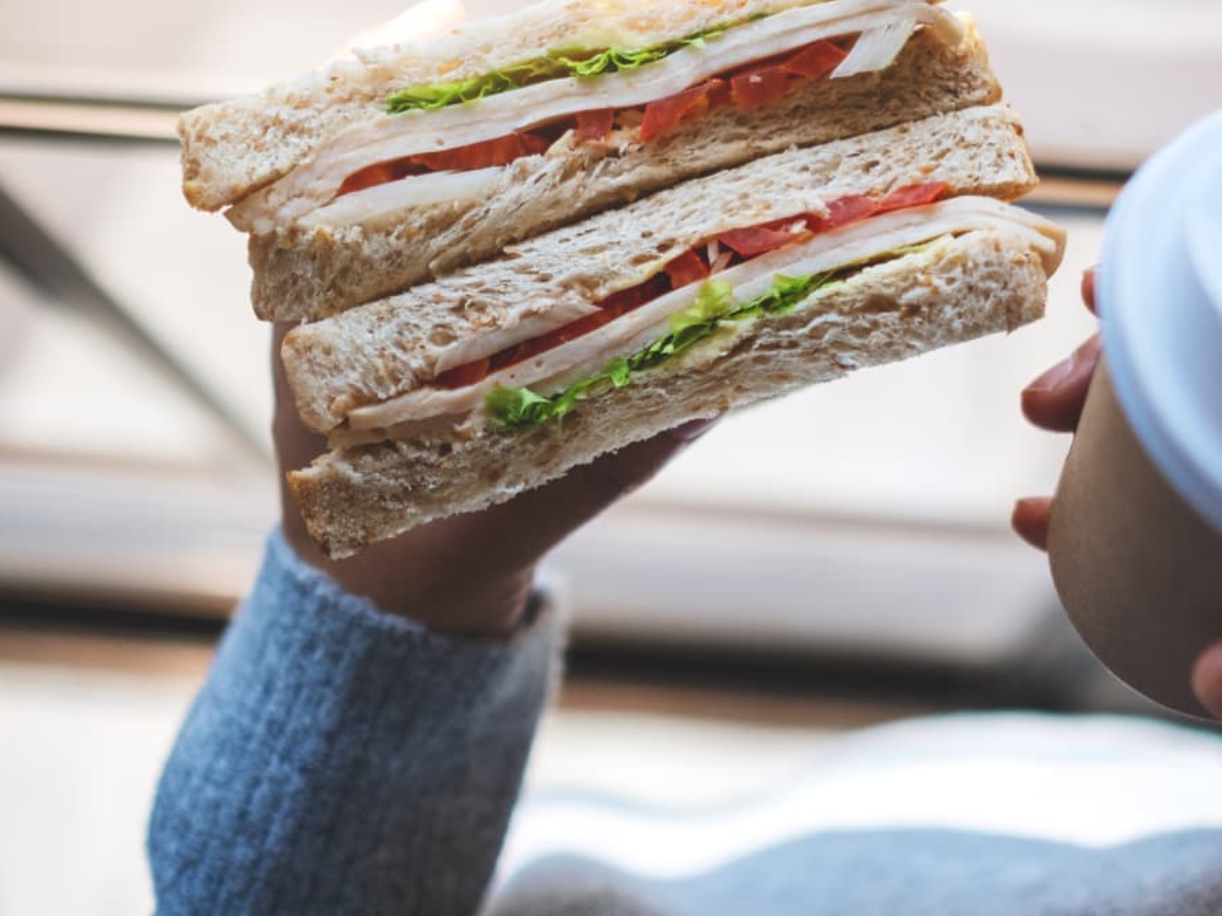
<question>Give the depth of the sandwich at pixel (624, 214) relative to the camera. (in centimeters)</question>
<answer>24.5 centimetres.</answer>
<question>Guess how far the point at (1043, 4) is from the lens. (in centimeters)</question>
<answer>27.6 centimetres.</answer>
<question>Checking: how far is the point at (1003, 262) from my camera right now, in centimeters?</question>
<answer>23.2 centimetres.</answer>
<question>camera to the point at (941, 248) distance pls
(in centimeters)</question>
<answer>23.3 centimetres.</answer>
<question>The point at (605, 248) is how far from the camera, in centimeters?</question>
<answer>24.1 centimetres.</answer>
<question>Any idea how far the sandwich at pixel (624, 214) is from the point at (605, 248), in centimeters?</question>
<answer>0.9 centimetres.</answer>
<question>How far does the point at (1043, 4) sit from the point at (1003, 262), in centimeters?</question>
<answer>7.4 centimetres.</answer>
